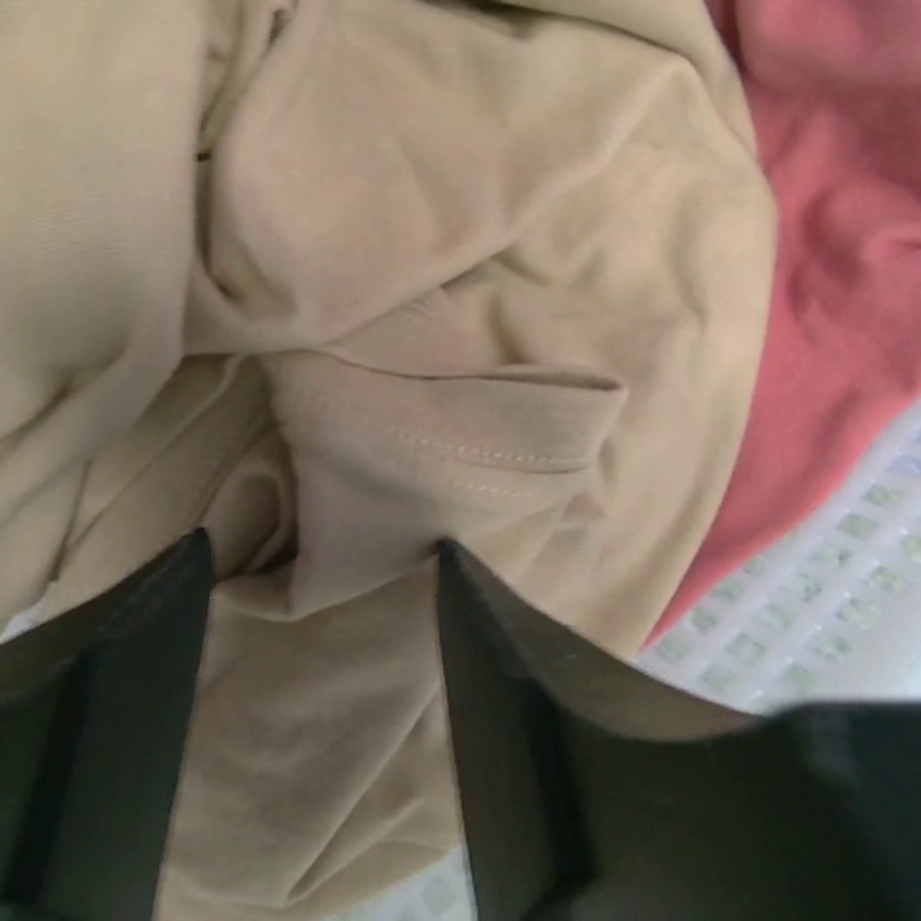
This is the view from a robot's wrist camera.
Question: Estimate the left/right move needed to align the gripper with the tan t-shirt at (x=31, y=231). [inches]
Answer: 1.8 in left.

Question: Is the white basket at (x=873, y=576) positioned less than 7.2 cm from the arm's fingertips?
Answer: No.

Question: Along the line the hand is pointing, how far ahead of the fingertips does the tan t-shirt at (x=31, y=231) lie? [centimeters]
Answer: About 2.1 cm.

